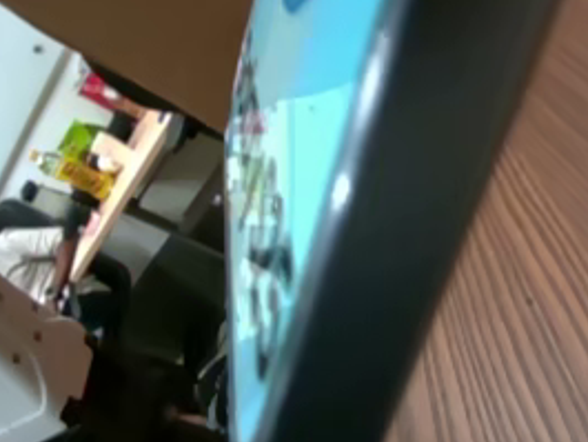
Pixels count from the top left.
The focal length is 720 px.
Operator: i need the depth for the spot at pixel (205, 81)
Use inches. Answer in a sentence.
Robot: The camera is separated from the spot at pixel (205, 81) by 33.9 in.
Operator: i need the depth for the spot at pixel (103, 385)
Use inches. Answer in a sentence.
Robot: The camera is separated from the spot at pixel (103, 385) by 15.7 in.
Operator: i need the depth for the spot at pixel (147, 185)
Use inches. Answer in a sentence.
Robot: The camera is separated from the spot at pixel (147, 185) by 101.0 in.
Operator: i need the depth for the spot at pixel (540, 345)
Use inches. Answer in a sentence.
Robot: The camera is separated from the spot at pixel (540, 345) by 12.6 in.
Operator: i need the depth for the spot at pixel (92, 163)
Use inches. Answer in a sentence.
Robot: The camera is separated from the spot at pixel (92, 163) by 97.5 in.
Operator: i need the depth for the spot at pixel (245, 1)
Use inches. Answer in a sentence.
Robot: The camera is separated from the spot at pixel (245, 1) by 31.9 in.
Operator: Not the pixel distance, the real one: how far is the spot at pixel (92, 163) from the spot at pixel (245, 1), in inches? Answer in a sentence.
Robot: The distance of the spot at pixel (92, 163) from the spot at pixel (245, 1) is about 70.3 in.
